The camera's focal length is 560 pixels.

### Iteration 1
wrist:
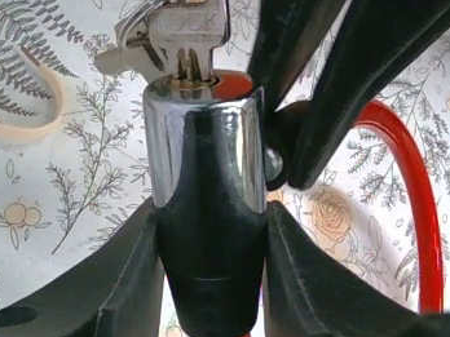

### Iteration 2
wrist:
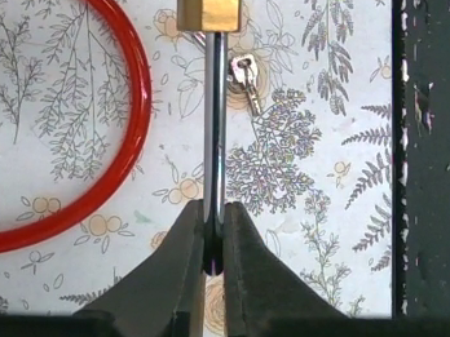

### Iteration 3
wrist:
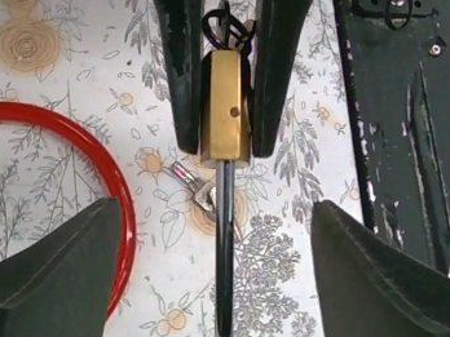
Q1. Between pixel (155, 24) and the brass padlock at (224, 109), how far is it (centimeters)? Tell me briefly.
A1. Around 29.6 cm.

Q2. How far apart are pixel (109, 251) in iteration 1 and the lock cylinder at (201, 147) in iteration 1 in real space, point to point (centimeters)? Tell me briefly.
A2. Looks like 2.6 cm.

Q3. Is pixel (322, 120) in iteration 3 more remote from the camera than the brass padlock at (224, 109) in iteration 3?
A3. yes

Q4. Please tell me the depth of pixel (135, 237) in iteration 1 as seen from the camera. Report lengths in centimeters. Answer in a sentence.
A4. Pixel (135, 237) in iteration 1 sits about 11.3 cm away.

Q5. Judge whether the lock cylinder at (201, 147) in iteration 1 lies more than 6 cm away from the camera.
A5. yes

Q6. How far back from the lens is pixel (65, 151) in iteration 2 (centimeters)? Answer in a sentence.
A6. Its depth is about 34.1 cm.

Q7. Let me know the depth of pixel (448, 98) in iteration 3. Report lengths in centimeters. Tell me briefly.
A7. Roughly 44.6 cm.

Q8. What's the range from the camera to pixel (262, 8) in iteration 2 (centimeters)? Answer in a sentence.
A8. I'd say 36.0 cm.

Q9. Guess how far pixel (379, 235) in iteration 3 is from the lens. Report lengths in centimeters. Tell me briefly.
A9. About 40.6 cm from the camera.

